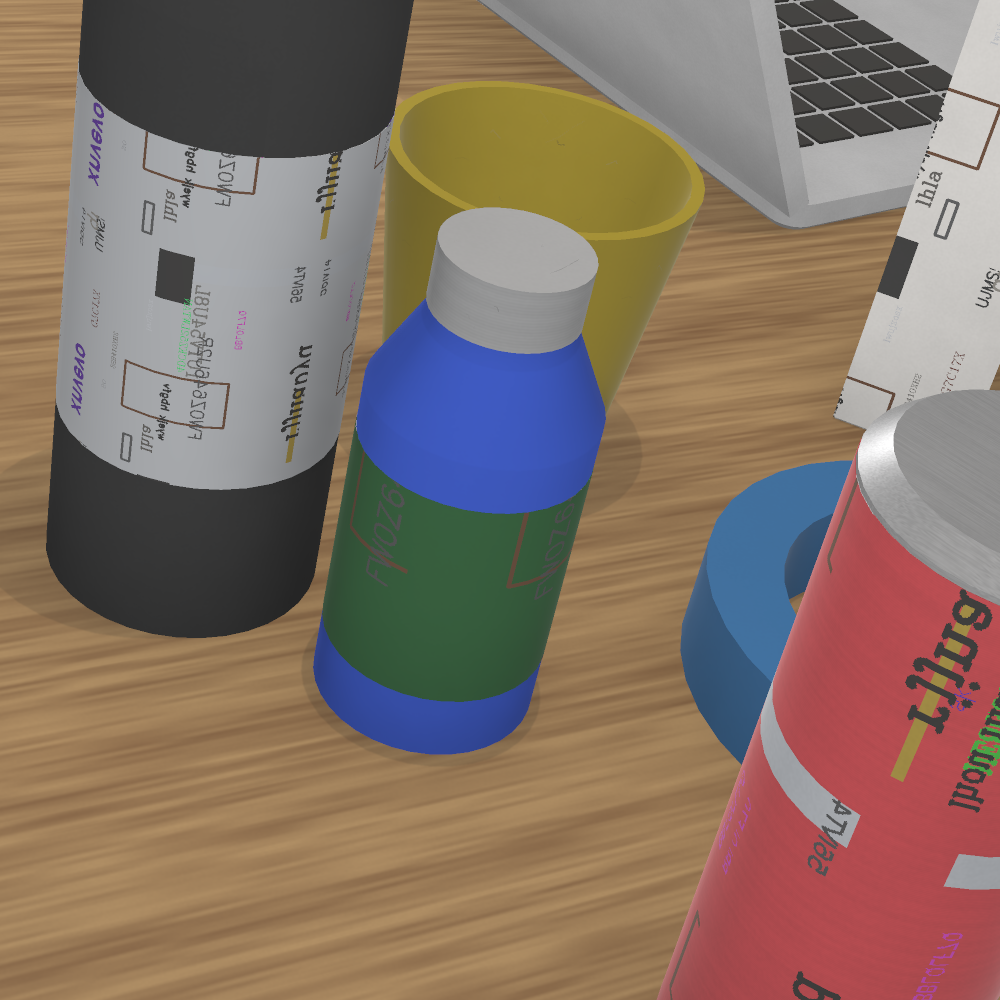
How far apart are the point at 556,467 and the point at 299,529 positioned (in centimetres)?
7.4

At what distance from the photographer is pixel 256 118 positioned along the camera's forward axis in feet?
1.149

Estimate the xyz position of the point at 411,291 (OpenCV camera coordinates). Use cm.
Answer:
(-2.0, -4.7, 45.0)

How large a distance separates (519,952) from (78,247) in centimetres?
15.8

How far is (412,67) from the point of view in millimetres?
668

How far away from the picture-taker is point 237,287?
371 millimetres

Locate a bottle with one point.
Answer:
(464,490)

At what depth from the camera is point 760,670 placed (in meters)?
0.411

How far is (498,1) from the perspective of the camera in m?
0.711

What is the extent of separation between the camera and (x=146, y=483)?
0.398 metres

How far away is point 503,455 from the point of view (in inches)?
14.34

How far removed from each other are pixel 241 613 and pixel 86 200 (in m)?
0.097

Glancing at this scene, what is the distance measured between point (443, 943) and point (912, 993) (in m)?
0.096

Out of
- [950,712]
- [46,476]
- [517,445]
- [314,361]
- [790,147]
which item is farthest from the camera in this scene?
[790,147]

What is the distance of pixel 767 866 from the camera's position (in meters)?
0.311

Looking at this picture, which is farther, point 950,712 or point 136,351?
point 136,351

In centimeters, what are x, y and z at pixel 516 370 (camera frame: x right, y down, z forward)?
(0.3, -2.4, 36.2)

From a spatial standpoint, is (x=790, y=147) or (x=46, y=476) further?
(x=790, y=147)
